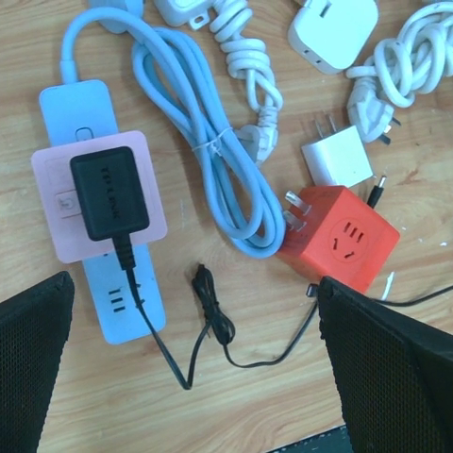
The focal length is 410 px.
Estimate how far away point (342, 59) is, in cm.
31.4
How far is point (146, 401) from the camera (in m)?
0.31
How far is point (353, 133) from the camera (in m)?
0.31
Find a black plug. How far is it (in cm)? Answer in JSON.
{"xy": [109, 192], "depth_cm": 16.5}
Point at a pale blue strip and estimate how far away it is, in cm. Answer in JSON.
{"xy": [75, 108], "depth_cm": 25.8}
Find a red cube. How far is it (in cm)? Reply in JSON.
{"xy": [340, 237], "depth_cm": 27.5}
